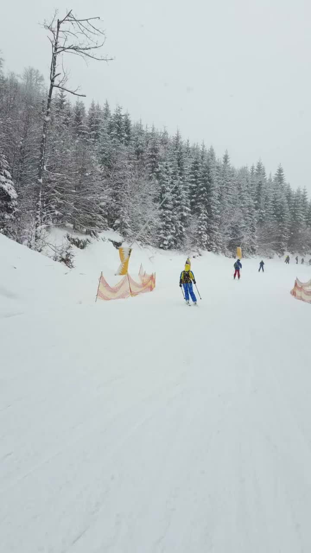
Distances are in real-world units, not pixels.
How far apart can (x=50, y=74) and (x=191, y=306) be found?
12.3 m

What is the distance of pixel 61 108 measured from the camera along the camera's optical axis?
107 ft

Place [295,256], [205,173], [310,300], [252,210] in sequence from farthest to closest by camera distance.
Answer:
[295,256] → [252,210] → [205,173] → [310,300]

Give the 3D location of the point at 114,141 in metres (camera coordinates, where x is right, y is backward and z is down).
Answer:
(-5.57, -33.53, -18.42)

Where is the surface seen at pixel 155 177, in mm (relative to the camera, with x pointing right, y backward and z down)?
(-31, -35031, -14068)

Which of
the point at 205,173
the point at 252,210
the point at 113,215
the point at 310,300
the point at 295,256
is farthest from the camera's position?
the point at 295,256

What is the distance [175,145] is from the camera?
4025 centimetres

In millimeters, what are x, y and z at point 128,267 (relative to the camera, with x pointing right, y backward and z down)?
(-2592, -23984, -864)

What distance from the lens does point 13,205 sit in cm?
1332

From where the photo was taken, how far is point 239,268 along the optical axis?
2138 centimetres

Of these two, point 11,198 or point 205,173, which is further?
point 205,173

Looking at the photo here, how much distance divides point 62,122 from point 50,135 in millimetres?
11346

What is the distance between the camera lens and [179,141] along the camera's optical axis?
39781 mm

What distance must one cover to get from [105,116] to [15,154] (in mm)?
38880

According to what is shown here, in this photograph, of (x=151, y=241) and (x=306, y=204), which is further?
(x=306, y=204)

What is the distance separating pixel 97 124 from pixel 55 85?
98.1 feet

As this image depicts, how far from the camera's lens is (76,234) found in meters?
22.9

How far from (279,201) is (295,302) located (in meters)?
54.7

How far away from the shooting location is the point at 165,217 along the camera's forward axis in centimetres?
3322

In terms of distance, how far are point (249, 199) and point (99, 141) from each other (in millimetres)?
31783

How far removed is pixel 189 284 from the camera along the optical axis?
10.0 meters

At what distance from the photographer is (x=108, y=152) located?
30.5 metres

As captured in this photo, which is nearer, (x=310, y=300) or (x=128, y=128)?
(x=310, y=300)
